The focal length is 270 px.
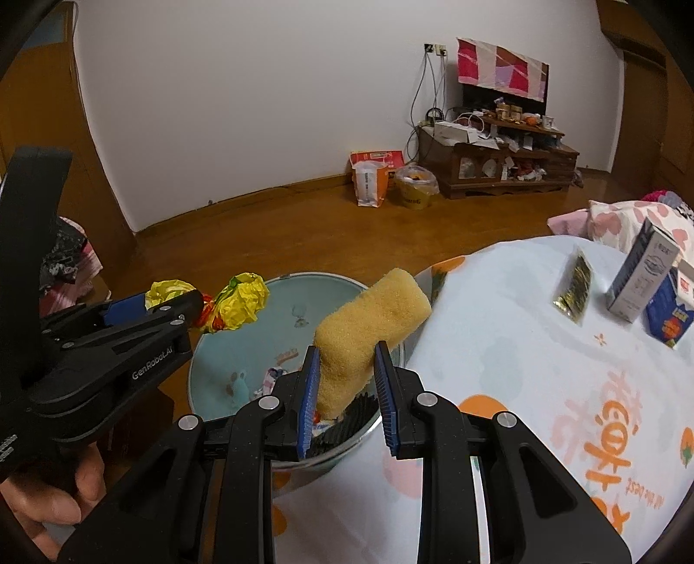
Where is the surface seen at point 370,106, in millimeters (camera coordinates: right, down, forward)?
(185, -1223, 1543)

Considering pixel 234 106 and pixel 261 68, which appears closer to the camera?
pixel 261 68

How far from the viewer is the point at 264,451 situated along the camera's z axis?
61mm

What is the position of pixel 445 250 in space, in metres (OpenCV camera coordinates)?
(0.513, -0.172, 1.276)

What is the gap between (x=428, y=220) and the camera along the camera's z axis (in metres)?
1.467

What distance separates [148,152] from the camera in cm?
138.7

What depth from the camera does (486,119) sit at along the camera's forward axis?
4.338 feet

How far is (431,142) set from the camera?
1.590 m

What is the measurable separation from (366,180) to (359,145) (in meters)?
0.442

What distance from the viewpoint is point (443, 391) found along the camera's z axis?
0.621 feet

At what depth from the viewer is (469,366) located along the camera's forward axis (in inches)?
7.92

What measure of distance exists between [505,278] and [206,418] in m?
0.349

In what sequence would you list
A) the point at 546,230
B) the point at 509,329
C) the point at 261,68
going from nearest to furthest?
1. the point at 509,329
2. the point at 261,68
3. the point at 546,230

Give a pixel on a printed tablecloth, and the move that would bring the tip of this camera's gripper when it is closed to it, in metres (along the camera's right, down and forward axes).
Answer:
(542, 347), offset (0.190, 0.024, 0.071)

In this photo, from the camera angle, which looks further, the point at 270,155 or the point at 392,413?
the point at 270,155

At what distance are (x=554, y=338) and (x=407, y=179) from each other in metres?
1.445

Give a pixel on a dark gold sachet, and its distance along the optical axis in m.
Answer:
(574, 292), 0.217 m

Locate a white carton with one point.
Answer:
(642,278)

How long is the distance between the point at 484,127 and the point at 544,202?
790 mm

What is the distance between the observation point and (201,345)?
260 millimetres

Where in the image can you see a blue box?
[670,313]

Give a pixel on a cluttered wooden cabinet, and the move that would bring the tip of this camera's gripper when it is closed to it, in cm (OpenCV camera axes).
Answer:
(499, 165), offset (109.4, -87.2, 138.4)
